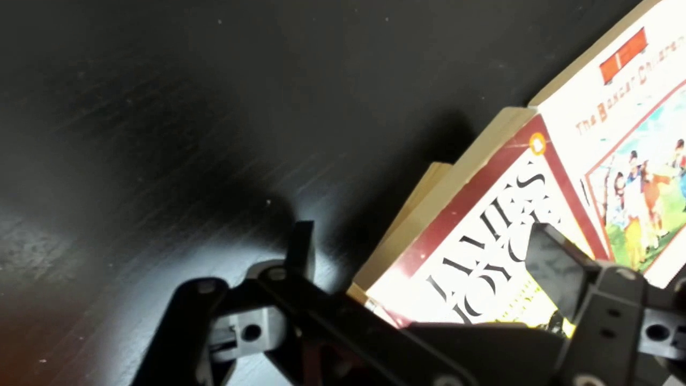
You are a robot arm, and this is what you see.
The z-distance from the camera to point 656,153 is 25 centimetres.
Looking through the camera, the Boxcar Children book at 637,113 is about 24 centimetres away.
The range from the camera to point 74,294 is 13 centimetres.
Comparing how far point 430,187 and point 247,87 are from the camera, the nearer is point 247,87.
Between the Boxcar Children book at 637,113 and point 247,87, the distance is 23 centimetres.
